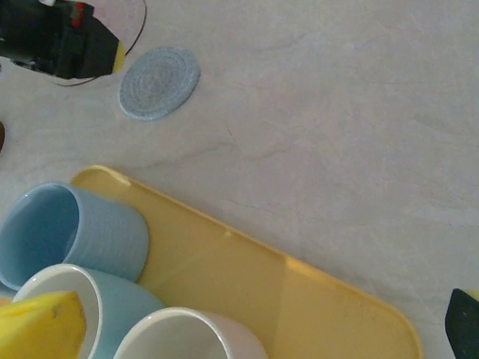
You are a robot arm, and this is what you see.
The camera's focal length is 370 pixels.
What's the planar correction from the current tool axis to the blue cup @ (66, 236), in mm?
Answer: 200 left, then 154 down
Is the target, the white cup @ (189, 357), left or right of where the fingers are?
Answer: left
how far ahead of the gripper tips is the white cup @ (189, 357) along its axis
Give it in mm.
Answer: 112
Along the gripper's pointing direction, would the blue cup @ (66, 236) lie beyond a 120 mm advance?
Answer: yes
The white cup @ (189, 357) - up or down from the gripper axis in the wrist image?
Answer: down
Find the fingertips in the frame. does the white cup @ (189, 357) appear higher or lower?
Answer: lower
